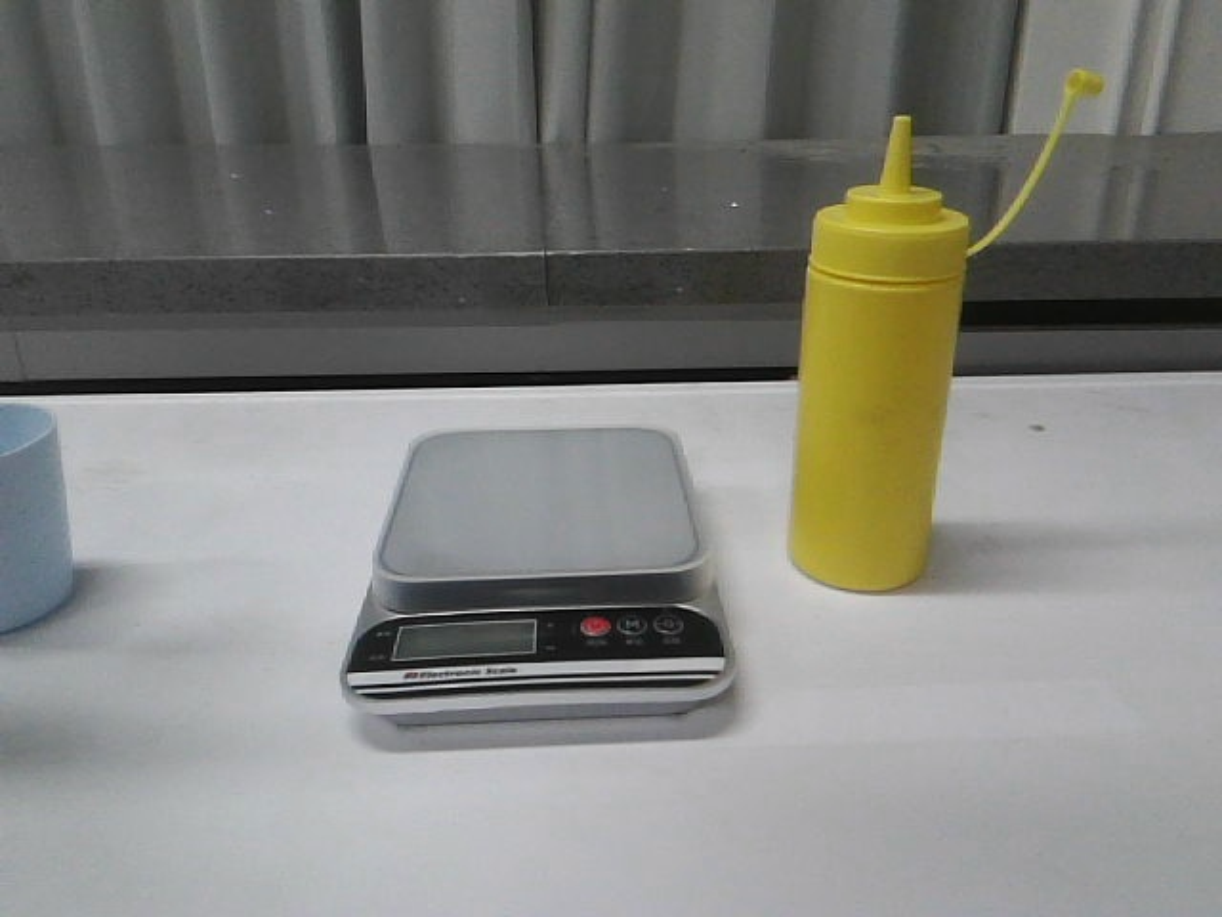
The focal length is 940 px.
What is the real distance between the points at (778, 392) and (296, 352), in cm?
33.9
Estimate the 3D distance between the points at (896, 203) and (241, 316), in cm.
46.9
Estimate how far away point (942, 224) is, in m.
0.368
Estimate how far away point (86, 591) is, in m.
0.424
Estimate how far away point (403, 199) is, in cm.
123.3
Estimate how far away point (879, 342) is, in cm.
37.8
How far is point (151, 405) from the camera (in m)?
0.638
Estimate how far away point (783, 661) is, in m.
0.378
